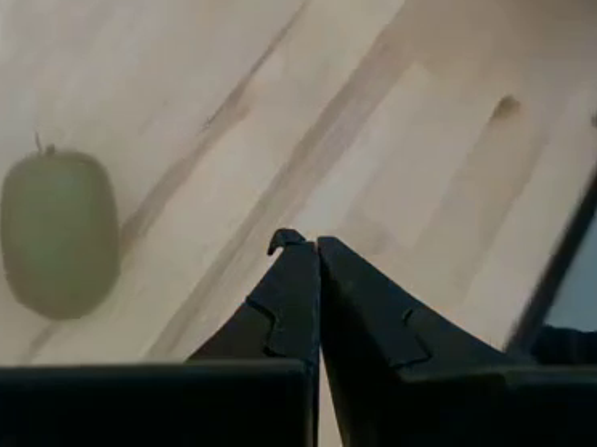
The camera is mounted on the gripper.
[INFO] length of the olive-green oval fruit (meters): 0.066
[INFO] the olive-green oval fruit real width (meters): 0.044
